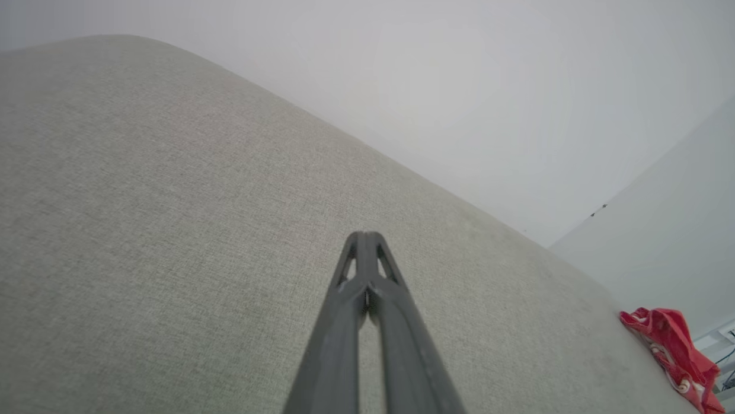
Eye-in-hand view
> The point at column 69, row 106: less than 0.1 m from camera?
No
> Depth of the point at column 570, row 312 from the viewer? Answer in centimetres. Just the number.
40.0
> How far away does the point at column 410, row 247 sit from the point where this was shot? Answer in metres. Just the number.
0.310
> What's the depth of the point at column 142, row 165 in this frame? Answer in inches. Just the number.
8.6
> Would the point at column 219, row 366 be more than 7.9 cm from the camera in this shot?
Yes
